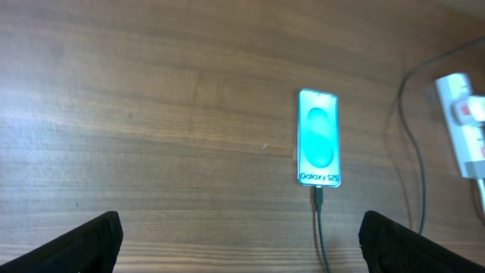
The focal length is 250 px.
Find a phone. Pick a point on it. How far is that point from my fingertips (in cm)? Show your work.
Where the fingertips would meet: at (240, 224), depth: about 9.5 cm
Phone: at (317, 130), depth: about 37.7 cm
Ahead = object depth - fingertip depth = 37.7 - 9.5 = 28.2 cm
Right of the fingertips: about 11.5 cm
Down from the fingertips: about -4.5 cm
Distance = sqrt(ahead^2 + right^2 + down^2) = sqrt(28.2^2 + 11.5^2 + (-4.5)^2) = 30.8 cm
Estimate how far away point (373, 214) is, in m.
0.089
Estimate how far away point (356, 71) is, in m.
0.439
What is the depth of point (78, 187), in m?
0.272
